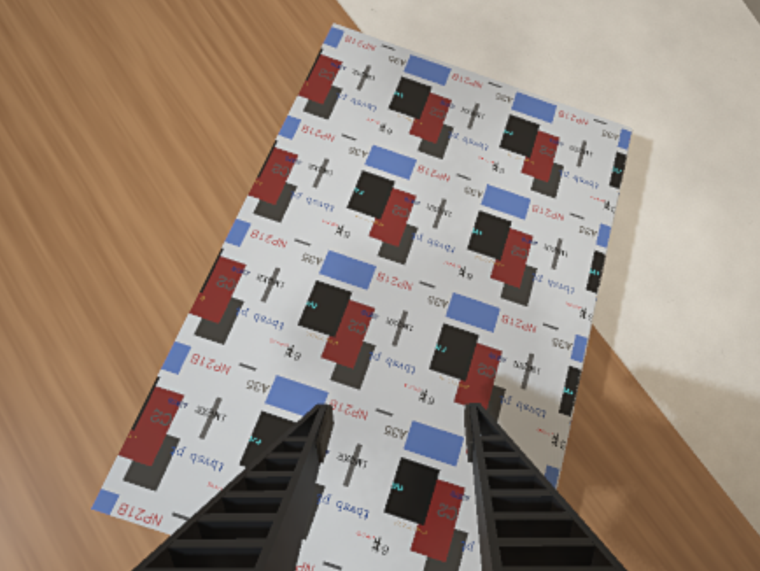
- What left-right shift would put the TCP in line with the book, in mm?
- Left: 8 mm
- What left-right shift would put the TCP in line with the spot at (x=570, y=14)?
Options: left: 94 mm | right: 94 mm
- right: 94 mm
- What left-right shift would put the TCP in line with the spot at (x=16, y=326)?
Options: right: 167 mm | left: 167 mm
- left: 167 mm
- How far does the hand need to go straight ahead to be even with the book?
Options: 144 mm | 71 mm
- 71 mm
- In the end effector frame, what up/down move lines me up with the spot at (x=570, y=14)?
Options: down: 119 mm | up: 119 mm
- up: 119 mm
